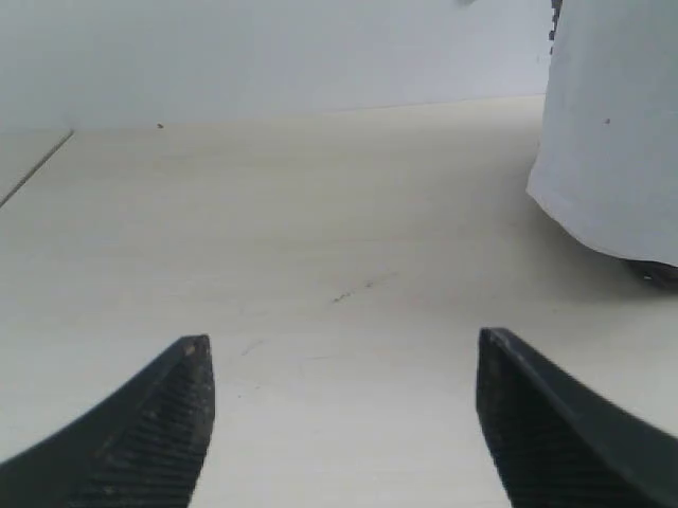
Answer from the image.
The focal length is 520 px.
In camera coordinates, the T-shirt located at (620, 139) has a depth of 32 cm.
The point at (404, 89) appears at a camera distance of 67 cm.
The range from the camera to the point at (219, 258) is 44 cm.
